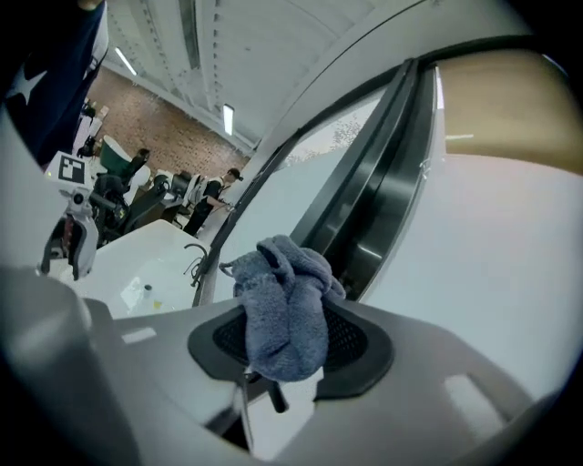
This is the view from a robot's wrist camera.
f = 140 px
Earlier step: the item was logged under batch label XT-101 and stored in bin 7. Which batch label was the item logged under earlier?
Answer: The item was logged under batch label XT-101.
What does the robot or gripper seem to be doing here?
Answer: It seems to be picking up or moving a bunched grey-blue cloth.
Relative to the camera, is the bunched grey-blue cloth at [283, 305] nearer than point [240, 146]? Answer in JSON.
Answer: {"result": true}
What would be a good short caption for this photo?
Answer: Gripper holding a bunched grey-blue cloth
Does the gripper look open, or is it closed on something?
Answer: It looks closed on a piece of cloth.
